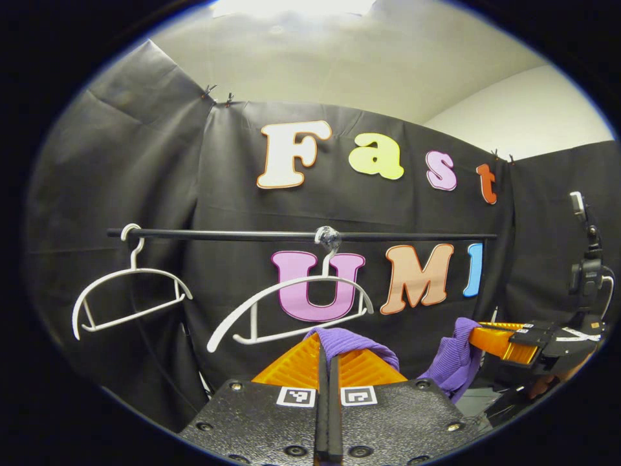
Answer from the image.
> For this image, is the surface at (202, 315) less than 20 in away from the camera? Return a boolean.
False
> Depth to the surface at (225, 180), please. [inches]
The depth is 26.8 in.
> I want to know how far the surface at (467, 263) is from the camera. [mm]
Around 680 mm.
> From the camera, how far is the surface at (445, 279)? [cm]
Its depth is about 68.0 cm.
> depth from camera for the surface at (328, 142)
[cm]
About 71.9 cm from the camera.
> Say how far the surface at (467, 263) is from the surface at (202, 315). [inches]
Best guess: 42.0 in.
